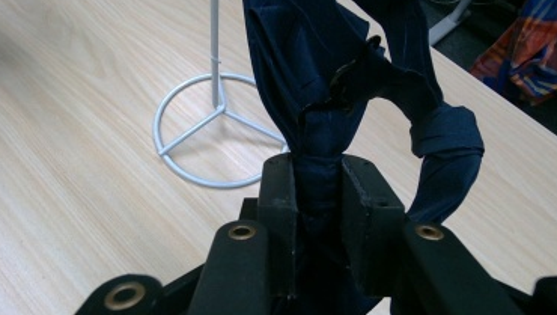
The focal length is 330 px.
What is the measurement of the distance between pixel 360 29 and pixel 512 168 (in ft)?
1.220

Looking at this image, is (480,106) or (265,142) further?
(480,106)

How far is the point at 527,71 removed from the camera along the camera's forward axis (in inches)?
28.94

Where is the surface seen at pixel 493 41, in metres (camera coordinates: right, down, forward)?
(0.983, -0.532, 1.468)

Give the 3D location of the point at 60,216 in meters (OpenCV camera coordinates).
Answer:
(-0.178, 0.048, 0.271)

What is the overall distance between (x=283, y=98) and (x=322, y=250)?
1.89 inches

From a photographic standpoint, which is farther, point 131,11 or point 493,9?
point 493,9

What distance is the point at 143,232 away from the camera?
0.275 metres

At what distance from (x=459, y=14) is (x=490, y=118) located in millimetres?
1297

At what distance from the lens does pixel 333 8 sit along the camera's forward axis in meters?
0.093

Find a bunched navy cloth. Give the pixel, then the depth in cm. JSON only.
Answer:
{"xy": [322, 64], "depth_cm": 9.6}

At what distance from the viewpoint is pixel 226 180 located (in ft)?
1.013

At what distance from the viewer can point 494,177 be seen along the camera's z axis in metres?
0.359

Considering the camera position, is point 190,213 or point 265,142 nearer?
point 190,213

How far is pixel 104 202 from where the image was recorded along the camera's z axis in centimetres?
28.2

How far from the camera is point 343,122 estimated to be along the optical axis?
0.319ft

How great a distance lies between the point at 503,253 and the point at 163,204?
33.1 cm

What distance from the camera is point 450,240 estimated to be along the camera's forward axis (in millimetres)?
67
